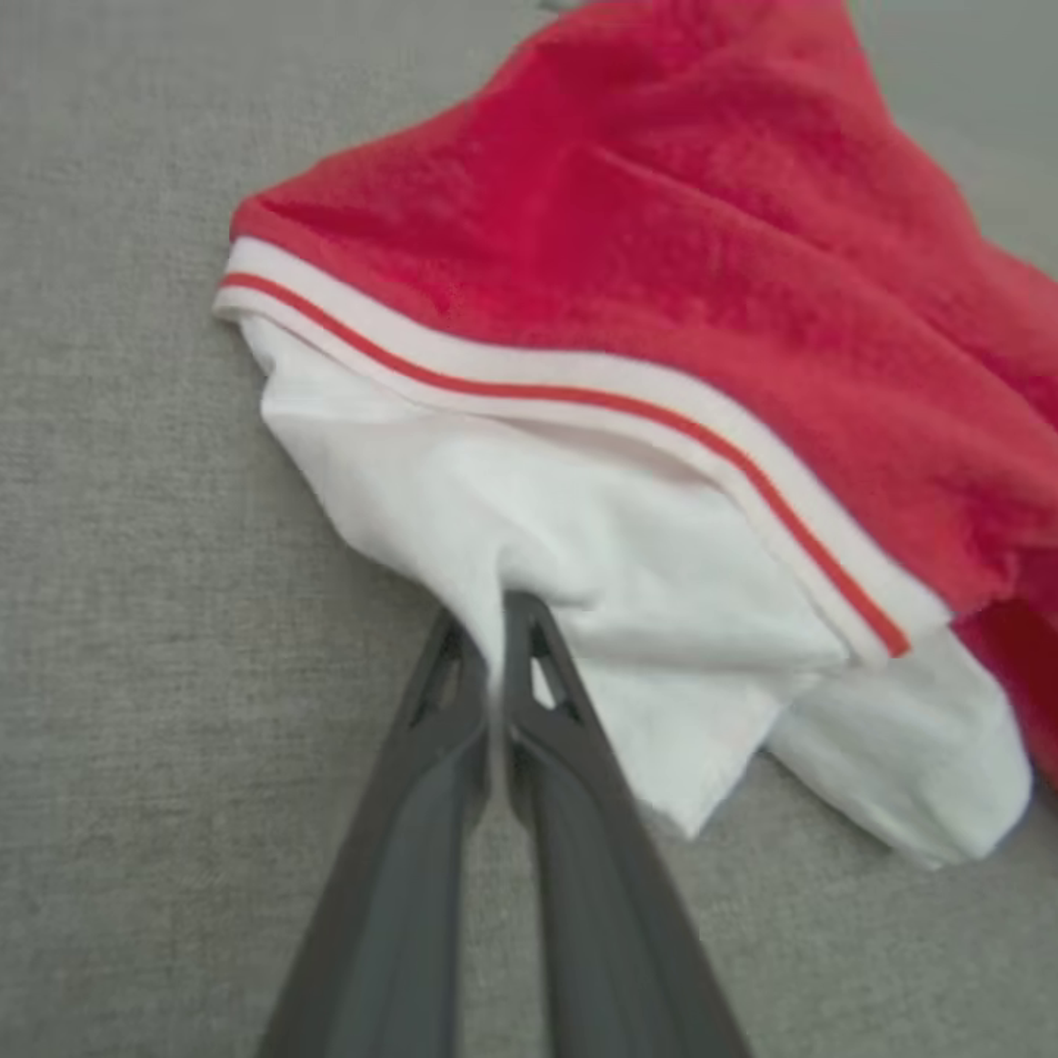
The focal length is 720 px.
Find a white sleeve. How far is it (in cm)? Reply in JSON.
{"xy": [513, 513], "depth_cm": 11.2}
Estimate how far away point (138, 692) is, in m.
0.12
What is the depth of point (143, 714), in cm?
11.5
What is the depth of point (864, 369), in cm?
12.4
